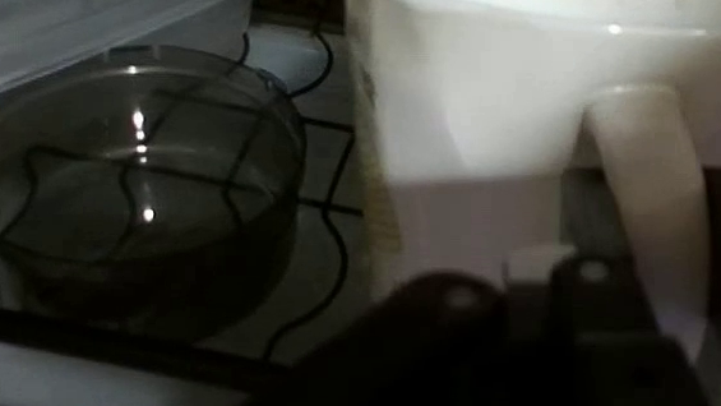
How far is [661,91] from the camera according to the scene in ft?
0.518

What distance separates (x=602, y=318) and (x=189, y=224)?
0.244 metres

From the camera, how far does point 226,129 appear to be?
36.1 cm

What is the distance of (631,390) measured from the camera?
0.309 ft

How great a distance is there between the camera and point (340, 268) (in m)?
0.326

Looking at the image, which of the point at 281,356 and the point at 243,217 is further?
the point at 243,217

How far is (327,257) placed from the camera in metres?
0.330

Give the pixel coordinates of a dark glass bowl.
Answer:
[133,172]

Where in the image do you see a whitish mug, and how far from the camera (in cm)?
[471,98], 16.7 cm

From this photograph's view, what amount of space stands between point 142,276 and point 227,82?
0.099 m

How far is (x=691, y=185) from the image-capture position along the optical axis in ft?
0.487

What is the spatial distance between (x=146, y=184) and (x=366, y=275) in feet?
0.292

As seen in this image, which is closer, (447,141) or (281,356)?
(447,141)

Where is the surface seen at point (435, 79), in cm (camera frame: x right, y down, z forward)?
(1.4, -2.2, 16.7)

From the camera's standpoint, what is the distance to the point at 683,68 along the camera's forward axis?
15.7 centimetres

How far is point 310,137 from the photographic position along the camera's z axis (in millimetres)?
384

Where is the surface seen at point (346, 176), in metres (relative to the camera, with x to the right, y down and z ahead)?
(-0.005, -0.010, 0.365)

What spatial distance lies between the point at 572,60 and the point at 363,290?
176 mm

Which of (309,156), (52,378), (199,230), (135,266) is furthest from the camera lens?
(309,156)
